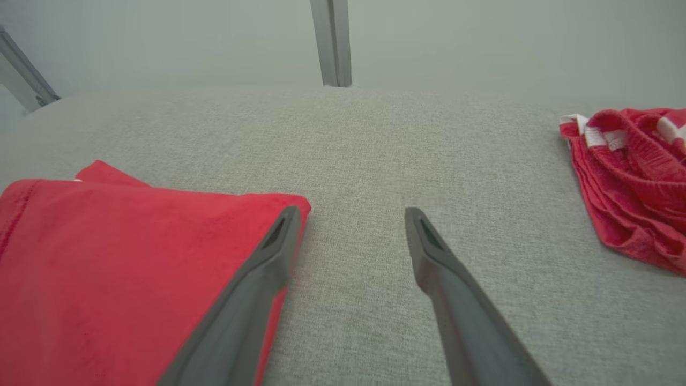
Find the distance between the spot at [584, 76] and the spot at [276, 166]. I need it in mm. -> Roughly 685 millimeters.
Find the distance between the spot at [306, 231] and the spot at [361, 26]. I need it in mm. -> Roughly 540 millimeters.
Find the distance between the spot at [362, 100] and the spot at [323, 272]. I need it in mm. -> Roughly 229 millimeters.
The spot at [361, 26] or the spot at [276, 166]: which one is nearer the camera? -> The spot at [276, 166] is nearer the lens.
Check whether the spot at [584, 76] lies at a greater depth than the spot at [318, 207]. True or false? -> True
